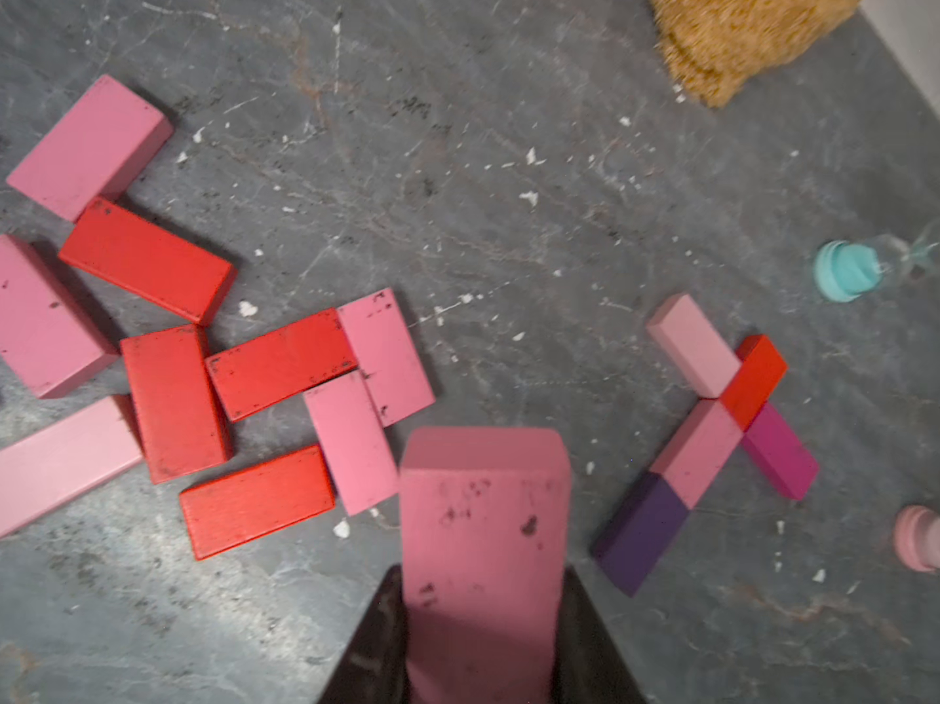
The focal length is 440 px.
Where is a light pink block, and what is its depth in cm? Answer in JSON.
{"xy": [693, 344], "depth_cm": 27.7}
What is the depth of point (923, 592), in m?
0.340
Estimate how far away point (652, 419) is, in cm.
28.0
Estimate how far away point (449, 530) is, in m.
0.072
